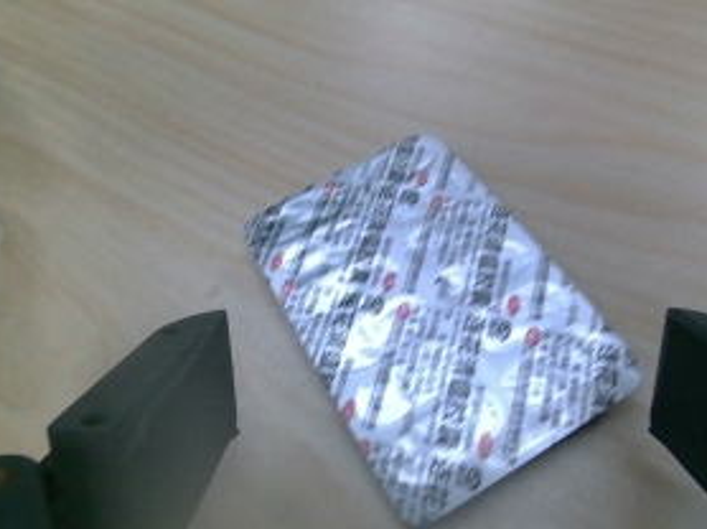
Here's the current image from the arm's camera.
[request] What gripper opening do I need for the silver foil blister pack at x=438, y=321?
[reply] 5.8 centimeters
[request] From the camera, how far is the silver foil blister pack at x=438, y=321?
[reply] 12.2 centimeters
